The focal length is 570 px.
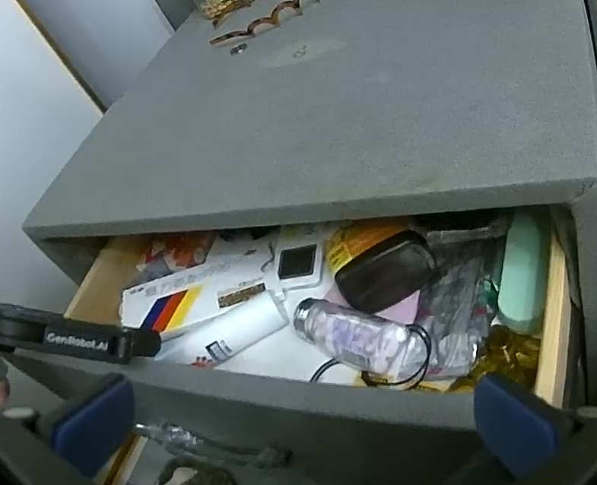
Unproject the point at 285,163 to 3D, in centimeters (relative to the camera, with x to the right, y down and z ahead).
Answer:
(-0.8, -5.0, 35.5)

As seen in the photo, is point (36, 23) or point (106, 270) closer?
point (106, 270)

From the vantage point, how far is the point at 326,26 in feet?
1.549

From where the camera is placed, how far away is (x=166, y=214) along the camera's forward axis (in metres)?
0.382

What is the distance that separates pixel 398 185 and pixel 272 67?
217 millimetres

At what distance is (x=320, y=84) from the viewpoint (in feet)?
1.331

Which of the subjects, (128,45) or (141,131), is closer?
(141,131)

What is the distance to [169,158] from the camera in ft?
1.422

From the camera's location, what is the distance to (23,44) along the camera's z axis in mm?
606

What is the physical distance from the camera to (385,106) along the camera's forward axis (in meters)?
0.350

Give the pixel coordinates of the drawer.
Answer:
[555,329]

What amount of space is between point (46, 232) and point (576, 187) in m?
0.414

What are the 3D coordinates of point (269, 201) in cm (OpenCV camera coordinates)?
(-1.7, -2.5, 33.8)

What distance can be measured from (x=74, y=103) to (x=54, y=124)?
0.039m

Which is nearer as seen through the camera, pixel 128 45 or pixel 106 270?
pixel 106 270

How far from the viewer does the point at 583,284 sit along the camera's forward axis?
295mm

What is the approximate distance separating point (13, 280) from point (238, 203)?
0.409 meters

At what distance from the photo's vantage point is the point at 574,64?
0.963 feet
